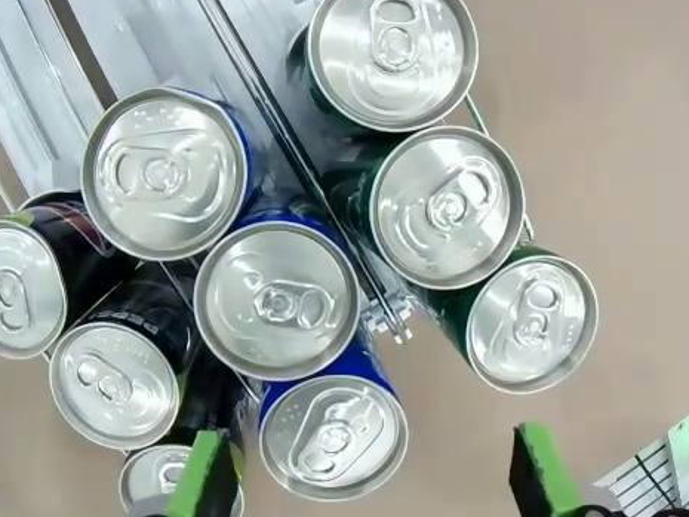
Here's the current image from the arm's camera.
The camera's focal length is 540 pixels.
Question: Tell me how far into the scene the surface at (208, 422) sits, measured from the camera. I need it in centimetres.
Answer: Estimated at 20.9 centimetres.

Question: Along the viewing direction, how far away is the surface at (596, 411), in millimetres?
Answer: 359 millimetres or so.

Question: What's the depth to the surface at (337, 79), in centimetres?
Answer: Looks like 15.3 centimetres.

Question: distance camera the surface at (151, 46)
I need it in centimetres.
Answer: The depth is 26.4 centimetres.

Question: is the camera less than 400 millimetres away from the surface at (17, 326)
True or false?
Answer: true

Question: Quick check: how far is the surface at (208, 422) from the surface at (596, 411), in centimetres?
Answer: About 29.2 centimetres, straight-line.

